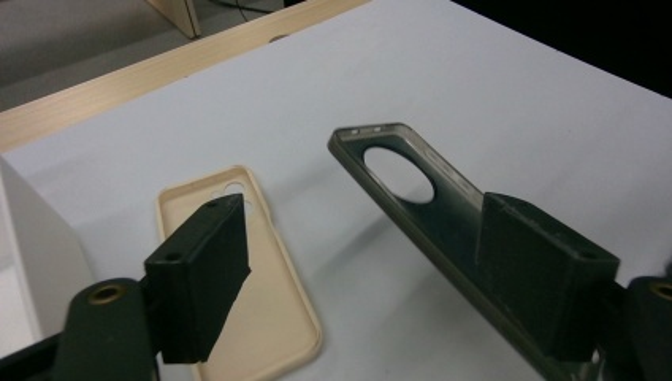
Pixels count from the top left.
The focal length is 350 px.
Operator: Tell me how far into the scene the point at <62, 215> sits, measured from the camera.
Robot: 27.6 cm
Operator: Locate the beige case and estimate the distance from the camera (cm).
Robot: <270, 302>, 24.1 cm
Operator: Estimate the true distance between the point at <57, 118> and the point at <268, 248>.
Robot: 30.4 cm
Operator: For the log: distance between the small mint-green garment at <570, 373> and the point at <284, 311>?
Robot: This photo doesn't show any small mint-green garment.
